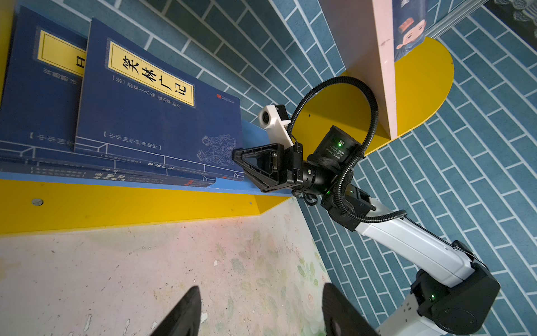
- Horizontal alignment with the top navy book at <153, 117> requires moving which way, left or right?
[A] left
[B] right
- A
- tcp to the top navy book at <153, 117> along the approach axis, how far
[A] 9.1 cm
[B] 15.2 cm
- B
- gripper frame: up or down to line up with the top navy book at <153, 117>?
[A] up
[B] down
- A
